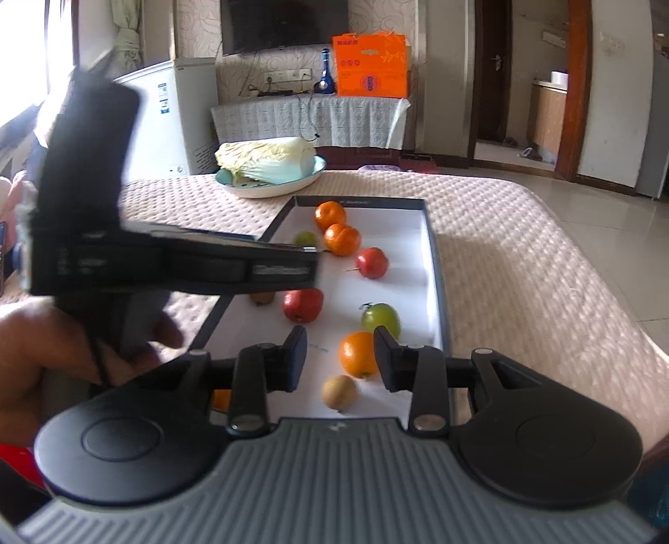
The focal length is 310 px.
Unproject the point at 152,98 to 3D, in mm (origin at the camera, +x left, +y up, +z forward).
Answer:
(1149, 971, 1466)

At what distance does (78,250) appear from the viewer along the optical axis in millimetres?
76

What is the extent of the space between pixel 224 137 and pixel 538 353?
2055mm

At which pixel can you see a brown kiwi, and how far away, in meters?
(338, 391), 0.185 meters

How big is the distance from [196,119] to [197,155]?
0.790 ft

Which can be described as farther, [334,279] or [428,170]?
[428,170]

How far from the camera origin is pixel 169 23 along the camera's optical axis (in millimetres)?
1649

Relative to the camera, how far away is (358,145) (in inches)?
69.39

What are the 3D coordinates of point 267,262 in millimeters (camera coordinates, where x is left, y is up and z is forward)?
(32, -2, 134)

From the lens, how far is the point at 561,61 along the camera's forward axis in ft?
7.476

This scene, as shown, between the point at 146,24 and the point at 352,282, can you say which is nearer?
the point at 352,282

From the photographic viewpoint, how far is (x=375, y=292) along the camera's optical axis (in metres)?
0.293

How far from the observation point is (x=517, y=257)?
0.337 metres

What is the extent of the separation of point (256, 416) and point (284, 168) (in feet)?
1.561

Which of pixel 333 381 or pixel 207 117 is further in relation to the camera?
pixel 207 117

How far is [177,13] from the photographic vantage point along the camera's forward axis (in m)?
1.618

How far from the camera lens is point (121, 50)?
160.0 cm

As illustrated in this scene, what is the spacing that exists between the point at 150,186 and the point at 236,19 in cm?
184.2

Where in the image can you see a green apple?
(380, 320)
